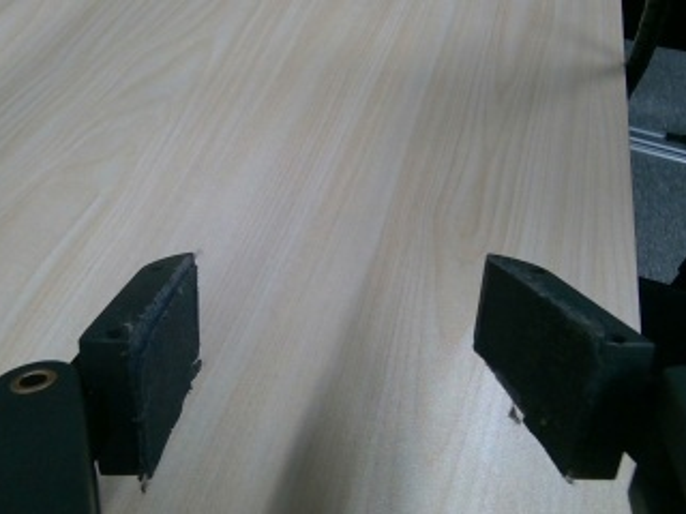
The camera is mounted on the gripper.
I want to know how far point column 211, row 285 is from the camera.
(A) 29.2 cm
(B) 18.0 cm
(B) 18.0 cm
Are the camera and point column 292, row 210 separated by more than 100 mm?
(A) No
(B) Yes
(B) Yes
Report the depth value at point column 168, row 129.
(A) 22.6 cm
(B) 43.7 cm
(A) 22.6 cm
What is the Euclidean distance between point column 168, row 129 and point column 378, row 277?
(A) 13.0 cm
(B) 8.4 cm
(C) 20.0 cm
(A) 13.0 cm
